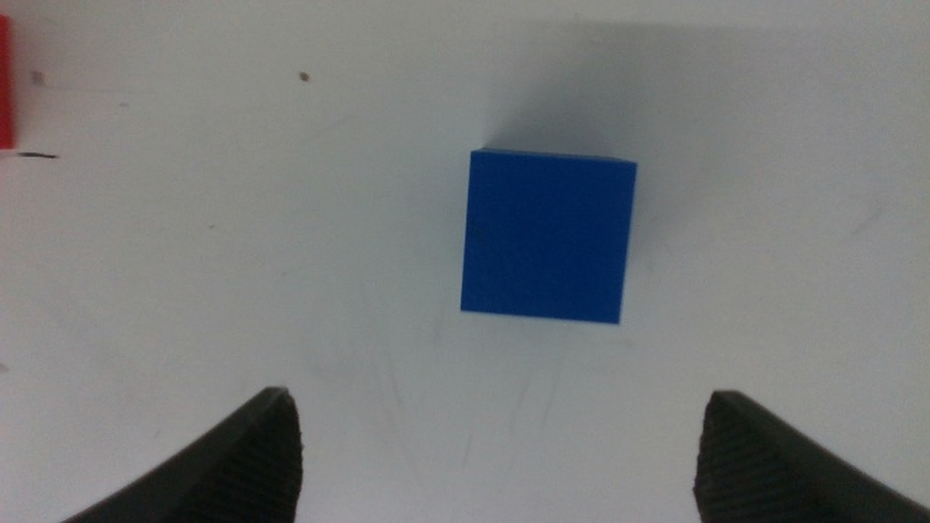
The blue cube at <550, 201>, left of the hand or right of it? Should be right.
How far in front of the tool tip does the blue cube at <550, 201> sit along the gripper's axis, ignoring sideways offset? That'd be 3.5 inches.
